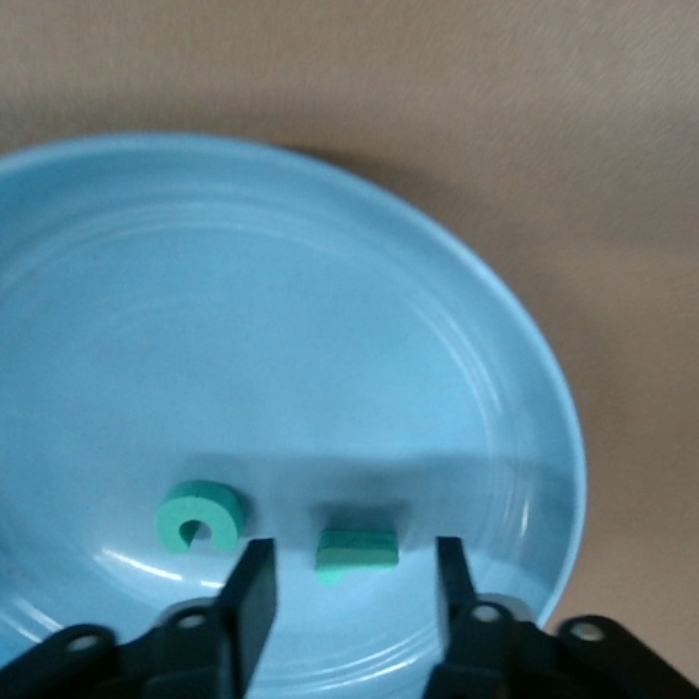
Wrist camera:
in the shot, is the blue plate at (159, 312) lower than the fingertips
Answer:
No.
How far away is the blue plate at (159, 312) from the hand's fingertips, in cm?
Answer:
Roughly 9.1 cm.
